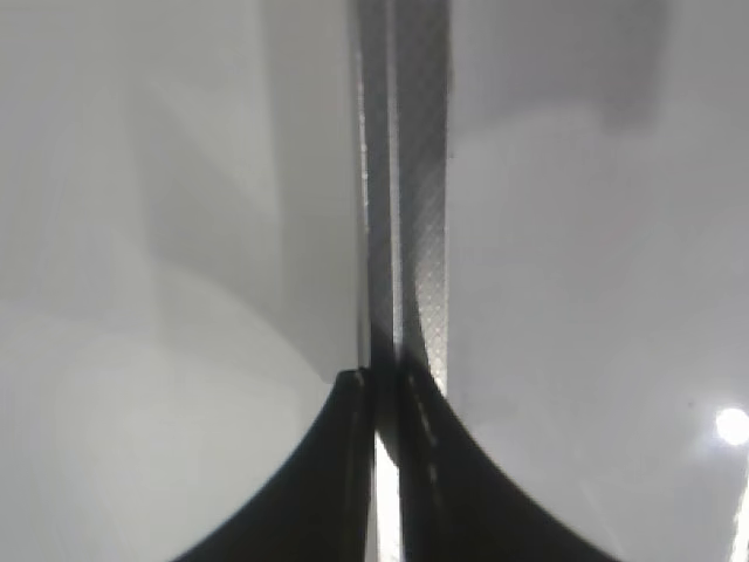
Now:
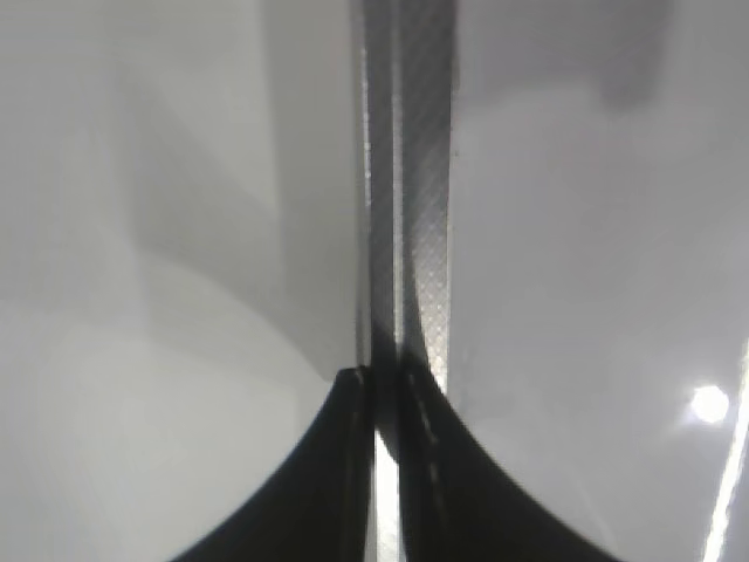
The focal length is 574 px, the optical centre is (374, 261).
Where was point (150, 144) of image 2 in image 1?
[176, 180]
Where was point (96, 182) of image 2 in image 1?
[126, 215]
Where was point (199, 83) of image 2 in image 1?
[222, 124]
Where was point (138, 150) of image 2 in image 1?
[165, 185]
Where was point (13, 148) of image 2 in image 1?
[50, 184]
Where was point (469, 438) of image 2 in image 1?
on the gripper
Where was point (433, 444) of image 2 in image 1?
on the gripper
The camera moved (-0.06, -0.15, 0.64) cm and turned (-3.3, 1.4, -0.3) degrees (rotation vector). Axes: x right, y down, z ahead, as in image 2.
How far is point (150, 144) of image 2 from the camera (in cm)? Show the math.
Same point in image 1: (176, 180)
Lens distortion: small
Corrected for the turn = (176, 180) rotated by (3.3, -1.4, 0.3) degrees = (159, 144)
Disparity in x = 159 - 150 = 9 px, too small to triangulate
Depth: about 12.4 cm
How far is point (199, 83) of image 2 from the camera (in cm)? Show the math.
Same point in image 1: (222, 124)
Lens distortion: small
Corrected for the turn = (222, 124) rotated by (3.3, -1.4, 0.3) degrees = (205, 87)
Disparity in x = 205 - 199 = 6 px, too small to triangulate
Depth: about 12.0 cm
